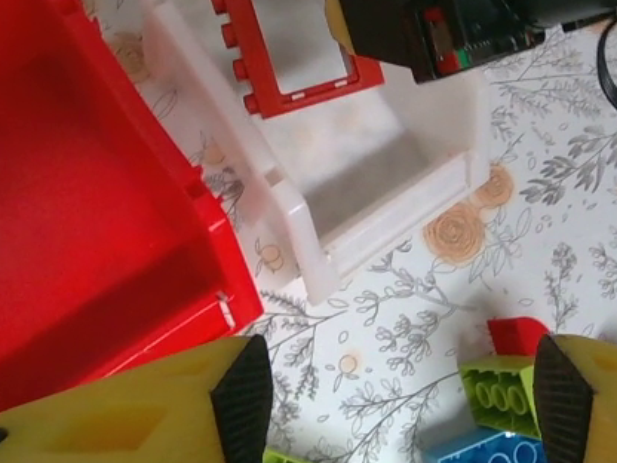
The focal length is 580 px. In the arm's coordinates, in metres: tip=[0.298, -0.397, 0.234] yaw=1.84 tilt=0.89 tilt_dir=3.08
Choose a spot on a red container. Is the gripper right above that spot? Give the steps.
Red container: pixel (76, 250)
Spot straight below the gripper: (244, 373)
Error right in the picture ≈ -0.081 m
Error up in the picture ≈ 0.055 m
Picture right, in the arm's axes = (cos(yaw), sin(yaw)) = (cos(1.84), sin(1.84)) = (-0.266, 0.964)
Picture up, in the arm's axes = (-sin(yaw), cos(yaw)) = (-0.964, -0.266)
Move = error right × picture right + error up × picture up = -0.081 × (-0.266, 0.964) + 0.055 × (-0.964, -0.266) = (-0.031, -0.093) m
Goal = tip + move = (0.298, -0.397) + (-0.031, -0.093) = (0.267, -0.490) m
Distance to move = √((-0.031)² + (-0.093)²) = 0.098 m
Lined up (within 0.02 m)? 0.098 ≥ 0.02, so no
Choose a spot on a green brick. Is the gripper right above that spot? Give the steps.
Green brick: pixel (497, 380)
Spot straight below the gripper: (244, 373)
Error right in the picture ≈ 0.121 m
Error up in the picture ≈ -0.005 m
Picture right, in the arm's axes = (cos(yaw), sin(yaw)) = (cos(1.84), sin(1.84)) = (-0.266, 0.964)
Picture up, in the arm's axes = (-sin(yaw), cos(yaw)) = (-0.964, -0.266)
Move = error right × picture right + error up × picture up = 0.121 × (-0.266, 0.964) + (-0.005) × (-0.964, -0.266) = (-0.027, 0.118) m
Goal = tip + move = (0.298, -0.397) + (-0.027, 0.118) = (0.271, -0.279) m
Distance to move = √((-0.027)² + 0.118²) = 0.121 m
Lined up (within 0.02 m)? 0.121 ≥ 0.02, so no
